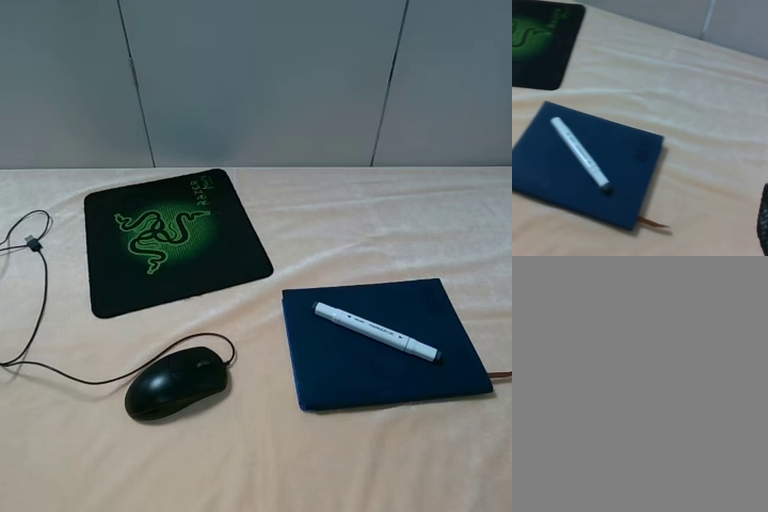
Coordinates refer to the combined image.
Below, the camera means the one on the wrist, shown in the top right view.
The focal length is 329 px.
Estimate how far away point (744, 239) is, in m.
0.44
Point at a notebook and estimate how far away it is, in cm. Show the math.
Position in the image: (545, 169)
Opposite edges: (519, 139), (648, 184)
Size in pixels = √((648 − 519)² + (184 − 139)²) = 137 px
Real size ≈ 20.7 cm
Distance = focal length × real size / size in pixels = 329 × 20.7 / 137 = 49.7 cm
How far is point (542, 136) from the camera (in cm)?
51.0
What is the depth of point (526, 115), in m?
0.55
